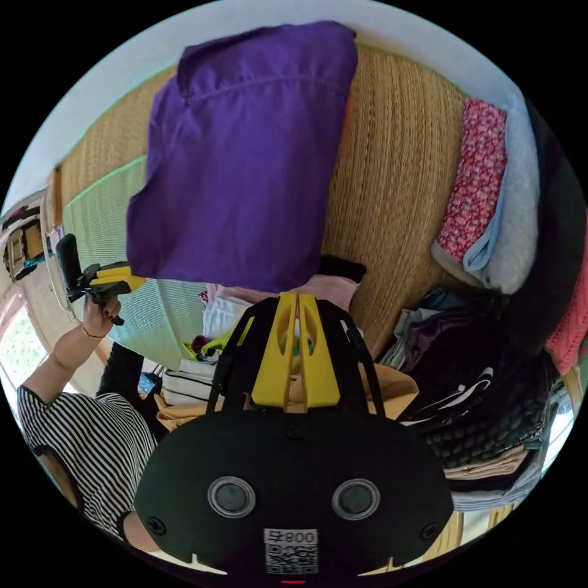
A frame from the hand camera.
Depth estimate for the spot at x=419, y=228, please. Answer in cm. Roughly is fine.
36cm

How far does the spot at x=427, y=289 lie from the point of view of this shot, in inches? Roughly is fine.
18in

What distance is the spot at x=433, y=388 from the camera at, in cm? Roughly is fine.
36cm

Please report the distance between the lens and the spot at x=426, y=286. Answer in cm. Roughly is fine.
46cm

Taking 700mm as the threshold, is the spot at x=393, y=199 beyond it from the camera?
no

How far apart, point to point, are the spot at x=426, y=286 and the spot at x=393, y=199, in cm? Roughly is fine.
29cm

